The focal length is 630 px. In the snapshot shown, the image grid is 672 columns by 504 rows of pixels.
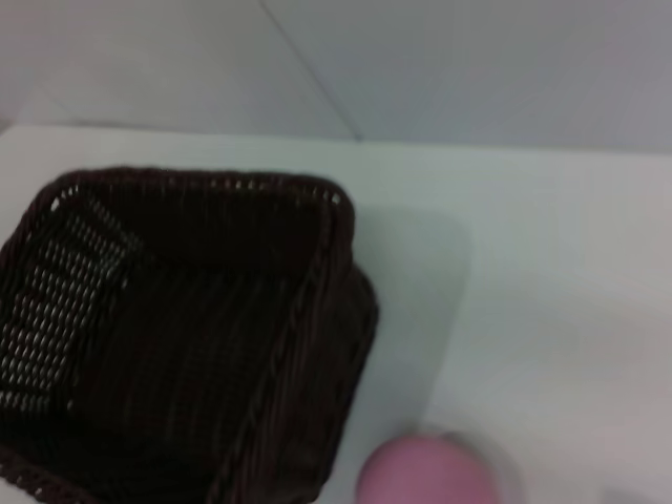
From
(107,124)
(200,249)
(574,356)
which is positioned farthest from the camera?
(107,124)

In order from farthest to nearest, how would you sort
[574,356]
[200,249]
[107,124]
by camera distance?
[107,124] → [200,249] → [574,356]

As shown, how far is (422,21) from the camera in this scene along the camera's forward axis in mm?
390

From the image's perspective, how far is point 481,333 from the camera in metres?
0.413

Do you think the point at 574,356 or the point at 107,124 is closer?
the point at 574,356

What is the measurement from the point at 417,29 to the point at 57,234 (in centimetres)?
31.8

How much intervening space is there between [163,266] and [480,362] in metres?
0.292

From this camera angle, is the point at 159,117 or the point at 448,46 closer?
the point at 448,46

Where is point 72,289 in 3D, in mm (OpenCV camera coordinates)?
(-219, 29, 519)

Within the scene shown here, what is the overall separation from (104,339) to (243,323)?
13.4 centimetres

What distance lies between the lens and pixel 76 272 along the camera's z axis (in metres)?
0.521

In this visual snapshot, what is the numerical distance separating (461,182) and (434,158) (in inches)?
1.30

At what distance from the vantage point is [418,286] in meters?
0.448

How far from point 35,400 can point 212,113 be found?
28.2 centimetres

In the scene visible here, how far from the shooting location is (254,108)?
543 millimetres

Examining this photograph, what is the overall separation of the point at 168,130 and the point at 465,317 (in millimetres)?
380

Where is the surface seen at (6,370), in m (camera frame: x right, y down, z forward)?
(-0.252, 0.088, 0.481)

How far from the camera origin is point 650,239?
402mm

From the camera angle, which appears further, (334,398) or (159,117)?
(159,117)

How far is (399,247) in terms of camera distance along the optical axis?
0.472 meters

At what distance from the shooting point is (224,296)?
1.662 feet

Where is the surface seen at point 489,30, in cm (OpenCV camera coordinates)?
(8.7, -13.2, 37.9)

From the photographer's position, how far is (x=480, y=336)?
1.352ft
